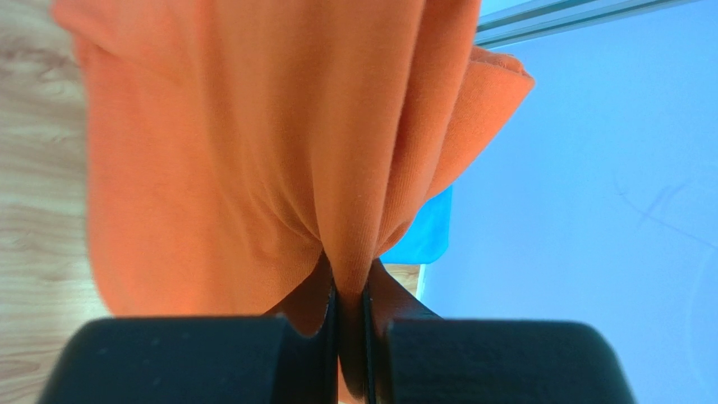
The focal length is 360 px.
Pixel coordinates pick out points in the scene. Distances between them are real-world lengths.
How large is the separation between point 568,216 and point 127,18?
412mm

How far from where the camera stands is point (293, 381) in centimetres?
4.0

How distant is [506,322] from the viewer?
3.3 centimetres

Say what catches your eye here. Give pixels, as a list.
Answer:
- orange cloth (253, 143)

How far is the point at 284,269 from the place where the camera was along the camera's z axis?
154mm

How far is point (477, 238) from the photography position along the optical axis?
1.484 ft

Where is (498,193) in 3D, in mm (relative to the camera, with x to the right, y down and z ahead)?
(175, -9, 438)

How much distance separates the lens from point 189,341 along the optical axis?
3.2 cm

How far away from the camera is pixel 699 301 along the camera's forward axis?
0.303 metres

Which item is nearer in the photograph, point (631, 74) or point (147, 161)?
point (147, 161)

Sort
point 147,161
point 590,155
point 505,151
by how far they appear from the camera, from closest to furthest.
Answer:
point 147,161, point 590,155, point 505,151

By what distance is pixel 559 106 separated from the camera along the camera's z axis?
39.4cm

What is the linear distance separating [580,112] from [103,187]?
0.430 m

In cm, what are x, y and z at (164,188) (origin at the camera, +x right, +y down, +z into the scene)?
(-11.4, -0.8, 21.6)

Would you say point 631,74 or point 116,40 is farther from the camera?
point 631,74

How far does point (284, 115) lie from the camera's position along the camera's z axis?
12.2 centimetres

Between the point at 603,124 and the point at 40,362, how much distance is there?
0.497 meters

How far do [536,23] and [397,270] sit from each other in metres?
0.318
